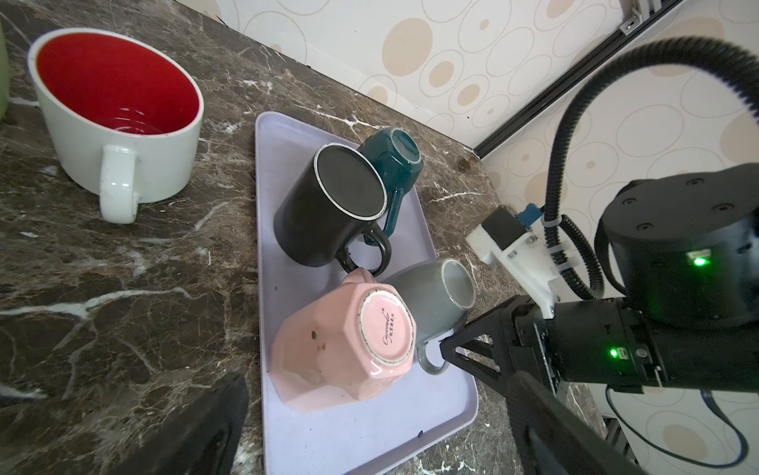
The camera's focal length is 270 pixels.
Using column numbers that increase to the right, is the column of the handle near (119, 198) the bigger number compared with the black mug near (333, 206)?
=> no
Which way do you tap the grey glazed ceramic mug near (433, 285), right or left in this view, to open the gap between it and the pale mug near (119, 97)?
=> right
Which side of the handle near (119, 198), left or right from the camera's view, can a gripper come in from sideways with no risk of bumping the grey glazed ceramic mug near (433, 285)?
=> left
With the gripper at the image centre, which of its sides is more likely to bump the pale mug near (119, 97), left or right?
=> left
